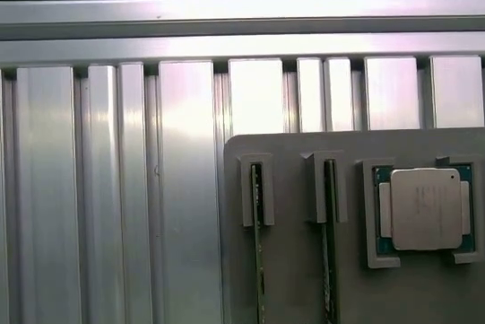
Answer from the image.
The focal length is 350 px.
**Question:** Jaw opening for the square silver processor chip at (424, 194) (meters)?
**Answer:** roughly 0.037 meters

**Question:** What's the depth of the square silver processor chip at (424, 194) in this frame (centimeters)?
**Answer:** 18.4 centimeters, roughly.

